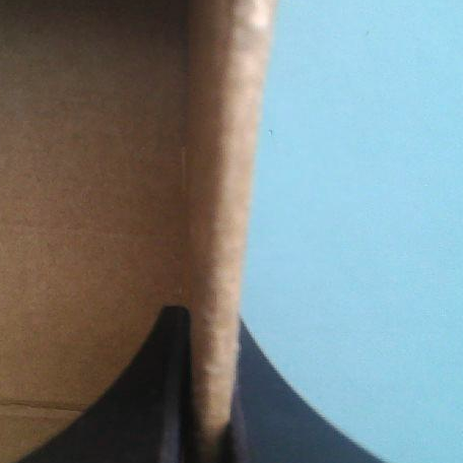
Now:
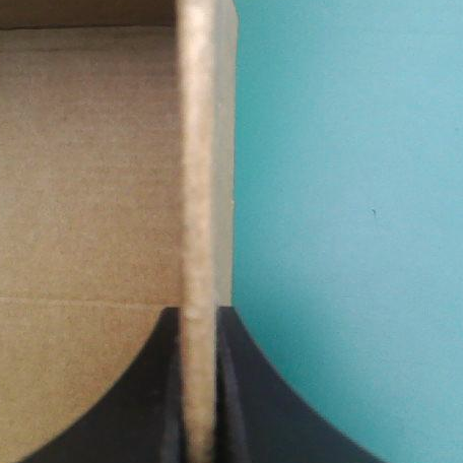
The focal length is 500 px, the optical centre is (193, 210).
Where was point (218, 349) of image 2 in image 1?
on the gripper
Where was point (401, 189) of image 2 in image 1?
[292, 115]
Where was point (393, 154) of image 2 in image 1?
[280, 71]
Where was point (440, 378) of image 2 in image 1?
[352, 360]
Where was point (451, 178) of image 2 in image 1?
[349, 103]
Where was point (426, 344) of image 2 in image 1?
[333, 316]
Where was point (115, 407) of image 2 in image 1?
on the gripper
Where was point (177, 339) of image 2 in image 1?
on the gripper
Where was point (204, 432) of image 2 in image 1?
moved
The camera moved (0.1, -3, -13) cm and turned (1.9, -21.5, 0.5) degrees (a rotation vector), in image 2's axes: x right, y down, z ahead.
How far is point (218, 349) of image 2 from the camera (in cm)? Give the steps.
Match in image 1: it moves with the camera, so can't triangulate
Depth by eye ≈ 9.7 cm
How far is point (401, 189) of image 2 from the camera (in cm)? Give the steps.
Match in image 1: (292, 115)
Lens distortion: small
Corrected for the turn = (292, 115) rotated by (-1.9, 21.5, -0.5) degrees = (512, 116)
Shift in x = 512 - 401 = 111 px
Pixels from centre = 512 - 193 = 319 px
Depth = (focal length × move right - pixels from centre × move ahead) / shift = (500 × 0.1 - 319 × (-13)) / 111 = (50 - (-4147)) / 111 = 4197 / 111 = 37.8 cm
